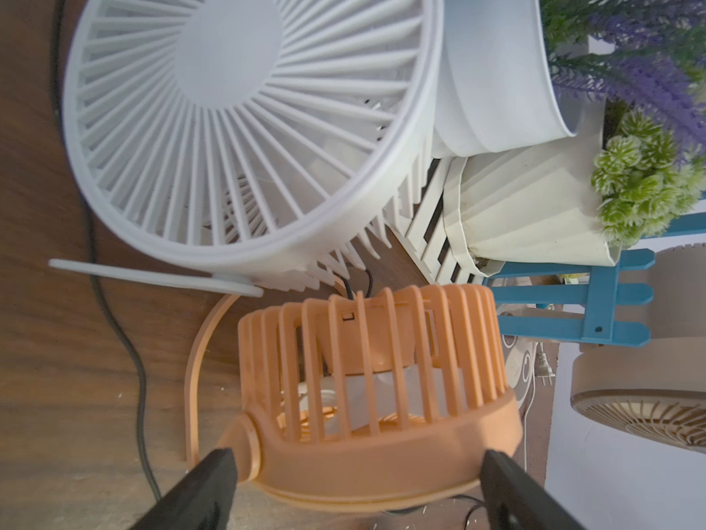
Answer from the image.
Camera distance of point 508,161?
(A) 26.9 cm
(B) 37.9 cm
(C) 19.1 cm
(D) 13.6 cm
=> (A)
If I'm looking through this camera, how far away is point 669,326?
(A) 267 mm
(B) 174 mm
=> (A)
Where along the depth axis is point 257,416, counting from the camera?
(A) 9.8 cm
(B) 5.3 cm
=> (A)
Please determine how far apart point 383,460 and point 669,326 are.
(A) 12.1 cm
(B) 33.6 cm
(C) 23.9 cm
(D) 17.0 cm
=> (B)
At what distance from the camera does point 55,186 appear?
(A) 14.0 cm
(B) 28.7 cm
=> (A)
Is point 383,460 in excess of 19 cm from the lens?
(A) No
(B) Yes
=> (A)
